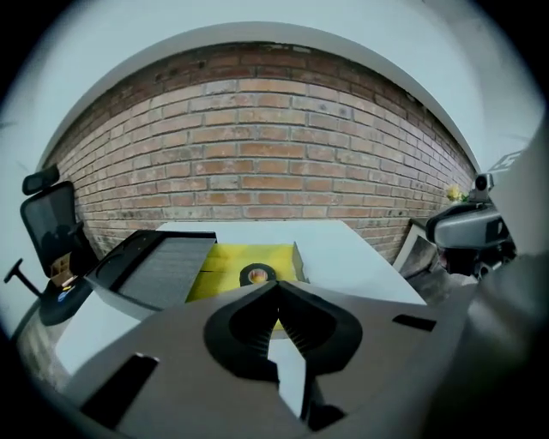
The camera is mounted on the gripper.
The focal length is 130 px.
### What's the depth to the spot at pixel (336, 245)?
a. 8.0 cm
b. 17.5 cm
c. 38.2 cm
c. 38.2 cm

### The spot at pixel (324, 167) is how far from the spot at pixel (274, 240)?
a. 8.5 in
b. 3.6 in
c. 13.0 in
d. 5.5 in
c. 13.0 in

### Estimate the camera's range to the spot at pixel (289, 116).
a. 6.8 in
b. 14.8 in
b. 14.8 in

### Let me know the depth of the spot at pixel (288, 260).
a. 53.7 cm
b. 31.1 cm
b. 31.1 cm

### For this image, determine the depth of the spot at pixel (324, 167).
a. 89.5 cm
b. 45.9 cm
b. 45.9 cm

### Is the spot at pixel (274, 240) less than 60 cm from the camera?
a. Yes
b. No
a. Yes

